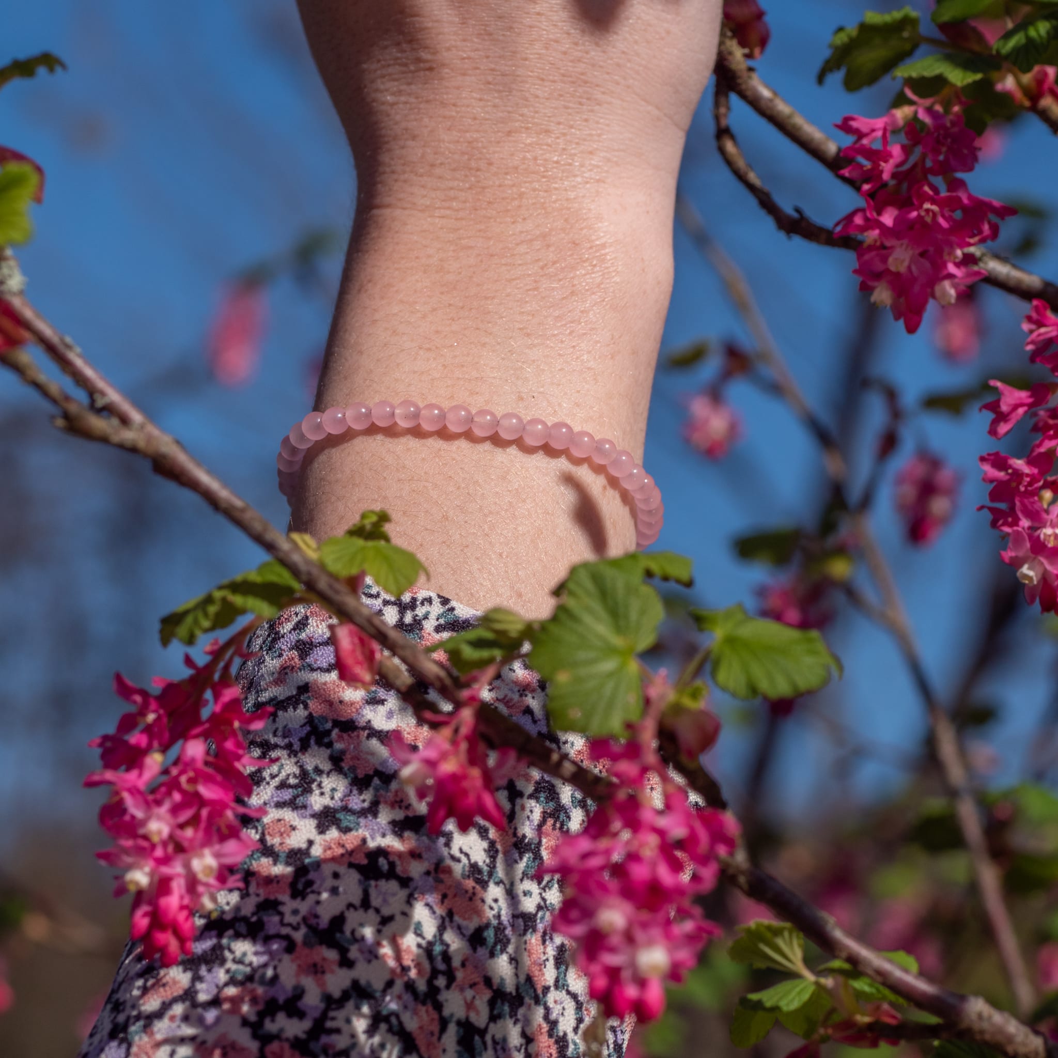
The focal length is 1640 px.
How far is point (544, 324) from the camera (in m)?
0.348
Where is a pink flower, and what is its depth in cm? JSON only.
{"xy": [638, 887], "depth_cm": 23.7}
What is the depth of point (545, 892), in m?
0.319
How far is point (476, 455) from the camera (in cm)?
33.6
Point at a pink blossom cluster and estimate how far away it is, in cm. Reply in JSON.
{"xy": [175, 802], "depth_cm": 27.6}
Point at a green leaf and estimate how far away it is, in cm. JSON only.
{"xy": [597, 649], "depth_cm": 25.8}
